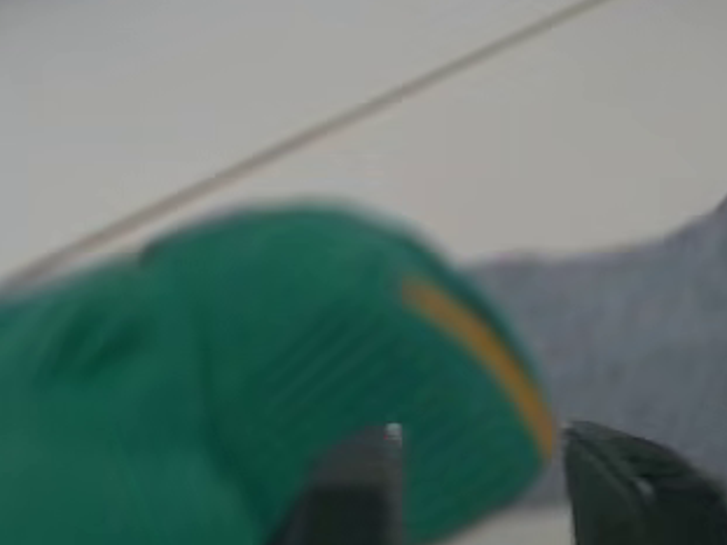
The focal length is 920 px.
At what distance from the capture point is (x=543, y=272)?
232 mm

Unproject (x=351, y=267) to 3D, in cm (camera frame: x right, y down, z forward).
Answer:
(-0.2, -0.1, 16.8)

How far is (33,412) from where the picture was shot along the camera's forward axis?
157 millimetres

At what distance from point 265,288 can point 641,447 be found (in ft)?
0.306

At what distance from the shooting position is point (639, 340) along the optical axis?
0.210 m

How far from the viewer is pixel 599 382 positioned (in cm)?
20.1

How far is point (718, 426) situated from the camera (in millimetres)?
188

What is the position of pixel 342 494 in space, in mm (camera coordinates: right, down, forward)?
(-2, 19, 78)

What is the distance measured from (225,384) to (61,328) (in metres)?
0.031

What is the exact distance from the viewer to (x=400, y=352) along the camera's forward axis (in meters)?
0.165

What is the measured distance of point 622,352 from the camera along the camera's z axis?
20.8cm

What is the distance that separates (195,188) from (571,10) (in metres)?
0.183

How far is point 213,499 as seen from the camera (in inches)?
5.93

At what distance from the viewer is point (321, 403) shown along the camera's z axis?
160 mm

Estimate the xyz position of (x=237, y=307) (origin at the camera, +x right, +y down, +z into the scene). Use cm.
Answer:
(-2.3, 0.7, 16.7)
